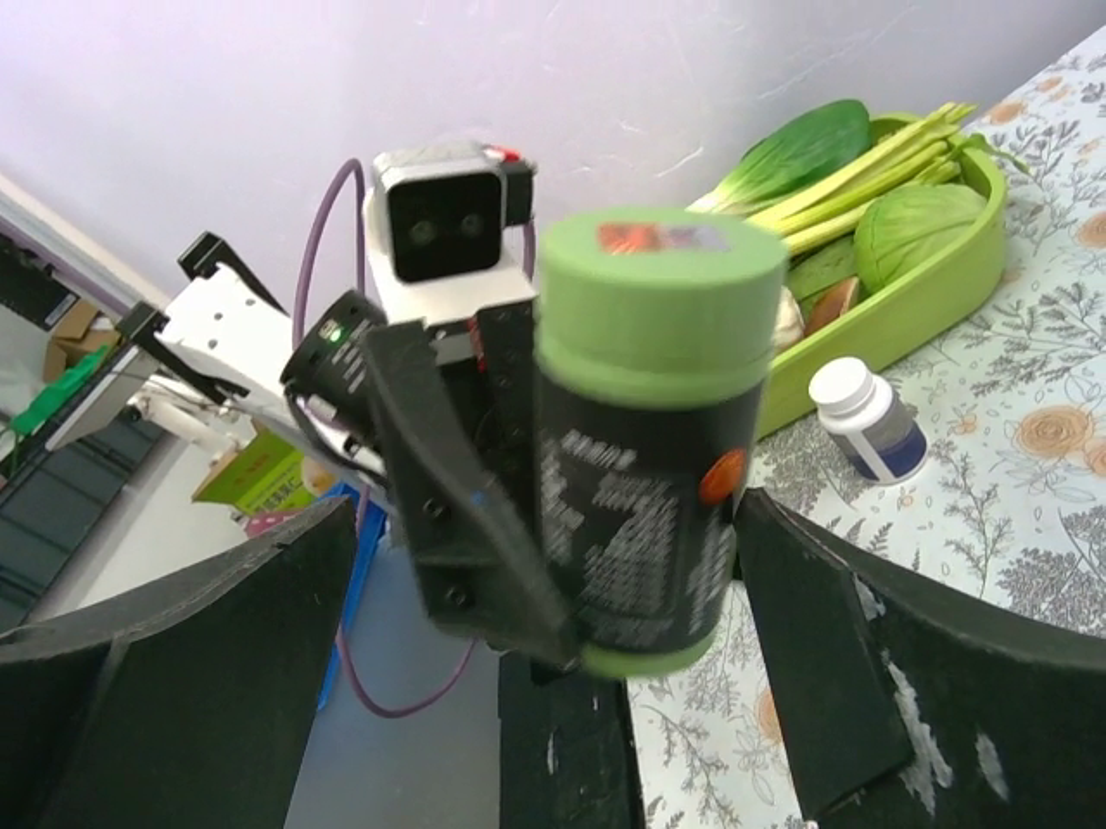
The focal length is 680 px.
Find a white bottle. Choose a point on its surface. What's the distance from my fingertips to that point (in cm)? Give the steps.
Where the fingertips would meet: pixel (547, 509), depth ≈ 14.9 cm
White bottle: pixel (866, 418), depth ≈ 43.3 cm
Forward = object depth - fingertip depth = 43.3 - 14.9 = 28.4 cm
Right of the fingertips ≈ 20.2 cm
Down from the fingertips ≈ -2.1 cm
Distance = √(forward² + right² + down²) = √(28.4² + 20.2² + (-2.1)²) = 34.9 cm
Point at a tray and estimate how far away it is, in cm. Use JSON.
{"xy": [896, 320], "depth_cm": 49.0}
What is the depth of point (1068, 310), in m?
0.458
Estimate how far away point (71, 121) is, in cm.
67.6
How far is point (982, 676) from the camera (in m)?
0.064
